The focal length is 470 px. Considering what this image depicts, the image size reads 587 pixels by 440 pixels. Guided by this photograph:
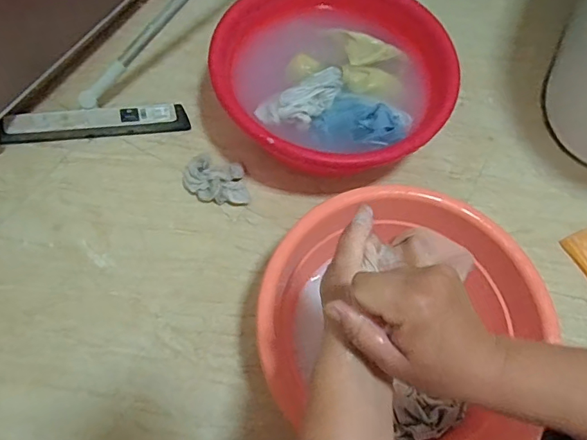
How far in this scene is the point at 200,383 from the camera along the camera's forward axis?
24.22 inches

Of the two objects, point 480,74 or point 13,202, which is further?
point 480,74

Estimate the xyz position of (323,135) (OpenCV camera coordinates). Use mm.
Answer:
(44, -124, 688)

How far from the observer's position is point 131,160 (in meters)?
0.746

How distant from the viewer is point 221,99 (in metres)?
0.654

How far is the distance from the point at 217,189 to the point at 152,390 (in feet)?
0.967

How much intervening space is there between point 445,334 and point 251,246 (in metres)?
0.422

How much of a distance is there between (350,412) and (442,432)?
297 mm

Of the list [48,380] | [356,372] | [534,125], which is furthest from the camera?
[534,125]

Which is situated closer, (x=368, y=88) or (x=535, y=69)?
(x=368, y=88)

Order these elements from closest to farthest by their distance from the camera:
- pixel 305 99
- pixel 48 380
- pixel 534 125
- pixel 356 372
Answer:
pixel 356 372 < pixel 48 380 < pixel 305 99 < pixel 534 125

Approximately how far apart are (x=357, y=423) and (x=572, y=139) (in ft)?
2.212

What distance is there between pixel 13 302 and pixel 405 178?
0.610 m

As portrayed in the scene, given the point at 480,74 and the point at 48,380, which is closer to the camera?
the point at 48,380

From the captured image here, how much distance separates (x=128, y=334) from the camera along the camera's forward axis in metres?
0.635

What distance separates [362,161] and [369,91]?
160 mm

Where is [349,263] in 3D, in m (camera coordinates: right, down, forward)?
(0.045, 0.035, 0.384)

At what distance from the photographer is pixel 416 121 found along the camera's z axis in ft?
2.340

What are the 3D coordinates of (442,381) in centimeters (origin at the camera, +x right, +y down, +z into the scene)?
(9.8, 10.7, 31.7)

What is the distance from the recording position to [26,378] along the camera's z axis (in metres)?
0.605

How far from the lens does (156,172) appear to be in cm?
73.9

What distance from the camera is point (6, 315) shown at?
2.066 ft

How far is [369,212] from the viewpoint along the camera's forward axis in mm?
410
